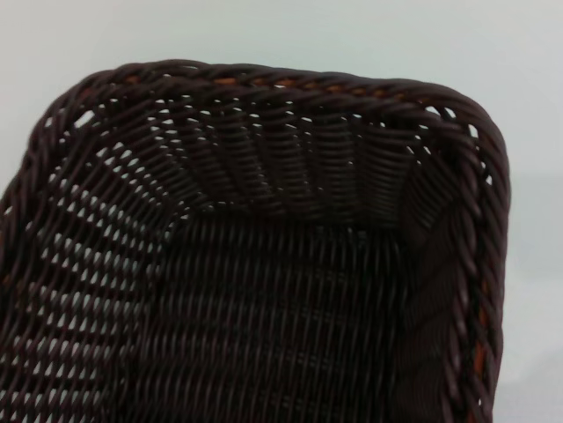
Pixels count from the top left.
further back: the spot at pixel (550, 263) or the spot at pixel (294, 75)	The spot at pixel (550, 263)
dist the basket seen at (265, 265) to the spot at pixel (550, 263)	0.18 m
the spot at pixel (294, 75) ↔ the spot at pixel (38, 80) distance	0.29 m
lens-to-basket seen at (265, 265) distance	0.35 m
